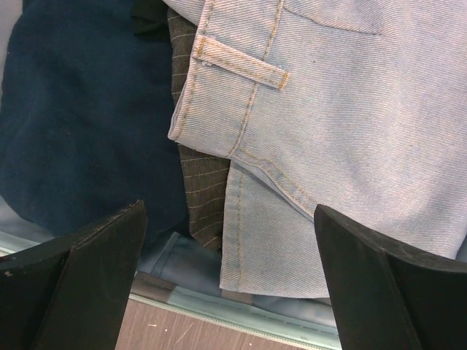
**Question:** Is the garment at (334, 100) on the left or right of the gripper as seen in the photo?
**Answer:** Right.

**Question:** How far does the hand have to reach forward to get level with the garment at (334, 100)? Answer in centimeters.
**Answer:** ~7.1 centimeters.

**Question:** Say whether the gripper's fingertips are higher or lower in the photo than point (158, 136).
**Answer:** Lower.

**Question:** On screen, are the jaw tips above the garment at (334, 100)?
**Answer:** No.

